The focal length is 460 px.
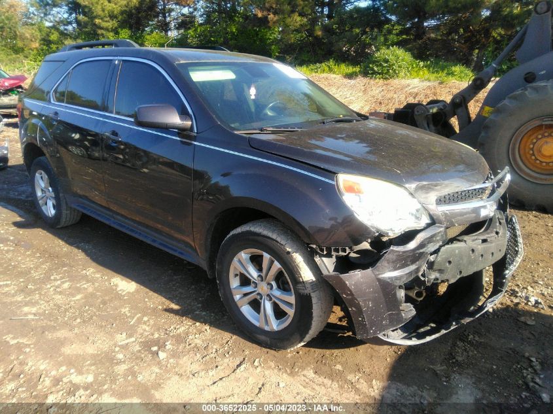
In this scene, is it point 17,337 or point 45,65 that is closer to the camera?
point 17,337

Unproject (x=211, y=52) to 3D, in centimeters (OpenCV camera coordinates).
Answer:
(-59, -138, 413)

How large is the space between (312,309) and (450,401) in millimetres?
916

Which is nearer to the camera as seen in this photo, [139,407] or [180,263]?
[139,407]

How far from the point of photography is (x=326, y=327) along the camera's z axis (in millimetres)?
3088

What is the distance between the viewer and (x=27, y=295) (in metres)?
3.77

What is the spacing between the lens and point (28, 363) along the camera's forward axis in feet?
9.60

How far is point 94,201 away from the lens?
4359 mm

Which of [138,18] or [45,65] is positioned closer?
[45,65]

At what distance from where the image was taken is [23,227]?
5258 millimetres

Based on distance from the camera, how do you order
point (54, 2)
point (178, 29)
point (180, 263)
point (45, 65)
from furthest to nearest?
point (54, 2) > point (178, 29) > point (45, 65) > point (180, 263)

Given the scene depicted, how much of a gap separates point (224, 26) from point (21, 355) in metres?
21.1

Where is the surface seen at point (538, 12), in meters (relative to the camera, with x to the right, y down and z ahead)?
(3.26, -2.42, 5.72)

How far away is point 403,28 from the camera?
52.6 ft

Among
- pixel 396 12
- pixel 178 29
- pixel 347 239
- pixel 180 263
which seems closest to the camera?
pixel 347 239

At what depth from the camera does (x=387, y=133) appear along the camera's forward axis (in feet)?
11.3

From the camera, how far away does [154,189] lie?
3520mm

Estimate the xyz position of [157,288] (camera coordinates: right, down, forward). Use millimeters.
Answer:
(-998, 686, 3861)

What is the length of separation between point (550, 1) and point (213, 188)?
531 cm

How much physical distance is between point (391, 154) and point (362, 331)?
44.5 inches

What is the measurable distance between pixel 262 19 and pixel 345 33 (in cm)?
388

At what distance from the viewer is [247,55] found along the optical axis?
4.29 meters

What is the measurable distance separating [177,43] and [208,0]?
3101 mm
